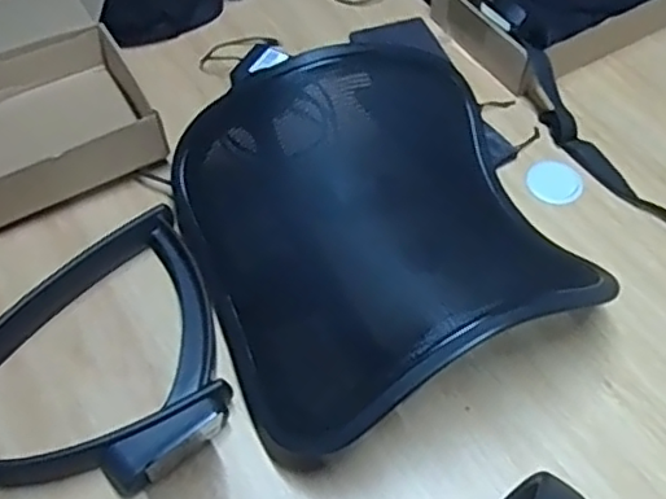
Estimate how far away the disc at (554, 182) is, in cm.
90.7
